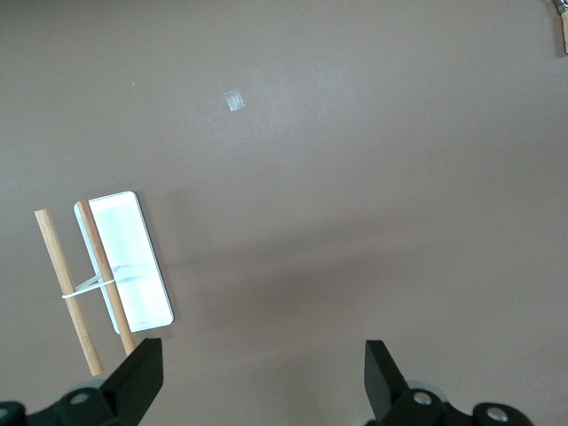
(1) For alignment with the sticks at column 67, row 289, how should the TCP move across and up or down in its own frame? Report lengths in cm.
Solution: Left 28.4 cm / down 6.1 cm
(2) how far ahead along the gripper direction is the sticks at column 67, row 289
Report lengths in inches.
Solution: 11.3 in
